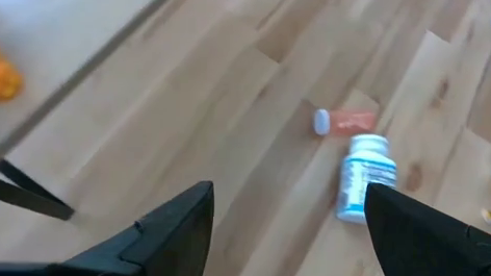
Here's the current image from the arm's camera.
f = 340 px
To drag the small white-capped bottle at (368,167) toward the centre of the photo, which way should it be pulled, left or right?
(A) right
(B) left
B

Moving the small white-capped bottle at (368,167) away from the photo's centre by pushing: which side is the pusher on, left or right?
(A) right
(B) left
B

